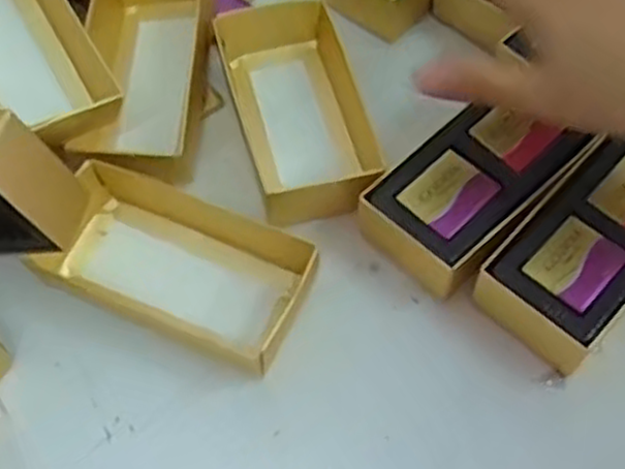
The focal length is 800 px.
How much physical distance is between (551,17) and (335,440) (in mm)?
193

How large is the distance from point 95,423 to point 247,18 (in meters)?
0.224

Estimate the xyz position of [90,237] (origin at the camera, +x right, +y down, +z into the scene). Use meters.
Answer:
(-0.106, 0.001, 0.382)

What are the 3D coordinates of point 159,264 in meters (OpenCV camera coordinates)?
(-0.072, 0.014, 0.380)

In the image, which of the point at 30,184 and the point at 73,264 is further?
the point at 73,264

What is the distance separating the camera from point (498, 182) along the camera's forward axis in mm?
362

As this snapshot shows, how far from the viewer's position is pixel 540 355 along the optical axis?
35.0 cm

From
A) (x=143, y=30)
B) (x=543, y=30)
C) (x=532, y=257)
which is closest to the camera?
(x=543, y=30)

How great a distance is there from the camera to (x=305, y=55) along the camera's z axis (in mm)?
438

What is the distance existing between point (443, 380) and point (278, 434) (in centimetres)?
7.5

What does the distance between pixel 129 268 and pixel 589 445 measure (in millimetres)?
220

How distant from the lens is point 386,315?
0.364 m

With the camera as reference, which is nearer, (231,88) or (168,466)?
(168,466)

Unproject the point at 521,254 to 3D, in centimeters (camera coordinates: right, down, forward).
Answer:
(9.0, 0.9, 34.2)

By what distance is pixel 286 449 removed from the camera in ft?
1.095

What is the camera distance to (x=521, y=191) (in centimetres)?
35.7

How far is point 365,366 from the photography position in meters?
0.352

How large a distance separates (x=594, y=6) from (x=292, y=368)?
19.3cm

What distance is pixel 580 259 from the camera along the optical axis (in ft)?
1.111

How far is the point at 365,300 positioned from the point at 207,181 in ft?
0.330

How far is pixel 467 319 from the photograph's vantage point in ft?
1.189

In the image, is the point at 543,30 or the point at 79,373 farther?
the point at 79,373

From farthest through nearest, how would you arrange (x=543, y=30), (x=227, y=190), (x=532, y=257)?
(x=227, y=190), (x=532, y=257), (x=543, y=30)
